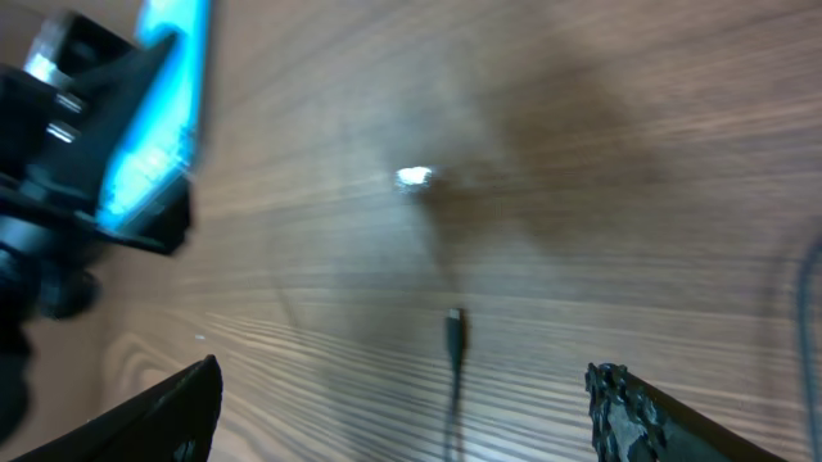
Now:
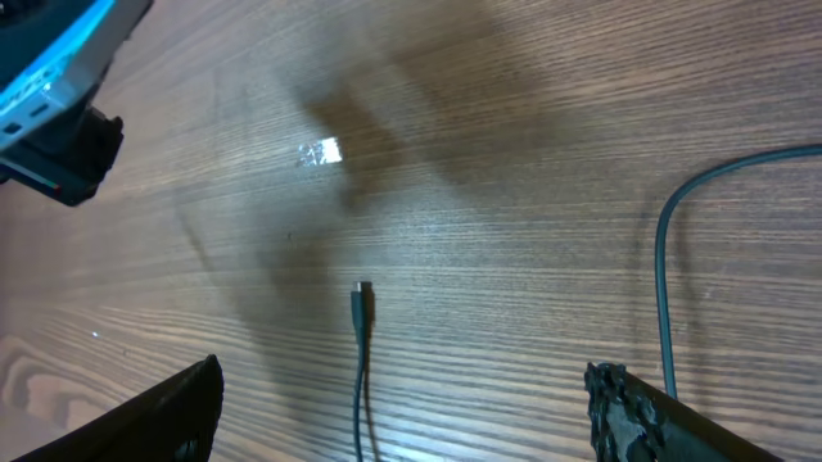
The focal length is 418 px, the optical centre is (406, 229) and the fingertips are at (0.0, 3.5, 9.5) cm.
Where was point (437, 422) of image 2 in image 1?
[531, 457]
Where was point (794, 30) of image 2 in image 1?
out of view
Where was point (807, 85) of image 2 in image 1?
out of view
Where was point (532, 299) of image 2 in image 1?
[642, 340]
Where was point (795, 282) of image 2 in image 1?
out of view
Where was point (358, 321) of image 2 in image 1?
[451, 347]
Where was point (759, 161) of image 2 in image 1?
out of view
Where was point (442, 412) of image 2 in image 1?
[537, 448]
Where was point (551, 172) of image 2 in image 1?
[664, 210]
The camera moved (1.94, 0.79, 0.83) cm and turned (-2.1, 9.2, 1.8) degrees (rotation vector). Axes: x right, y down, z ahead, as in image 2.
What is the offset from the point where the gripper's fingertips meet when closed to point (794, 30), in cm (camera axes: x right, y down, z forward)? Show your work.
In image 1: out of view, so can't triangulate
Depth ≈ 17.2 cm
Right of the camera ≈ 16.1 cm
Down from the camera ≈ -8.3 cm
From the fingertips = (right, down, depth) - fingertips = (16.1, -8.3, 17.2) - (0.0, 3.5, 9.5) = (16.1, -11.8, 7.7) cm
Between the fingers? no
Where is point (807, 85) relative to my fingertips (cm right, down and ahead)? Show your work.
In image 1: out of view, so can't triangulate
Depth ≈ 16.9 cm
Right of the camera ≈ 16.4 cm
Down from the camera ≈ -5.9 cm
From the fingertips = (right, down, depth) - fingertips = (16.4, -5.9, 16.9) - (0.0, 3.5, 9.5) = (16.4, -9.4, 7.4) cm
Between the fingers? no
